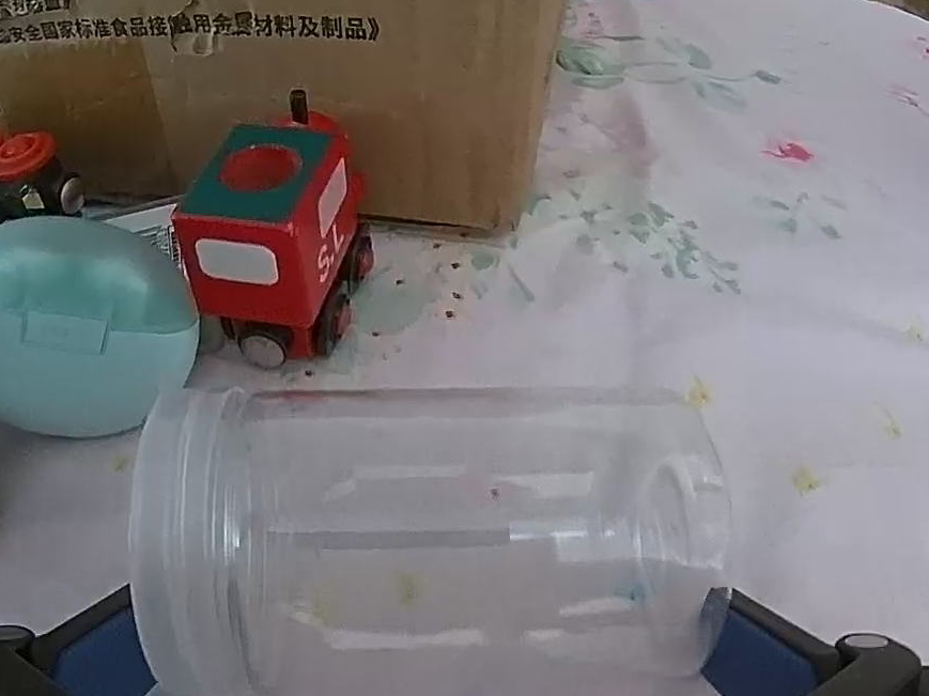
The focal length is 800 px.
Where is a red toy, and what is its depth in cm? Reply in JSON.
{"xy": [274, 243], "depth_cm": 15.0}
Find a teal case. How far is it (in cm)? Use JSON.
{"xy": [66, 325], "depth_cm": 14.6}
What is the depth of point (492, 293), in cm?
20.1
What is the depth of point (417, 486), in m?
0.12
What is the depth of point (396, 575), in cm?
11.9
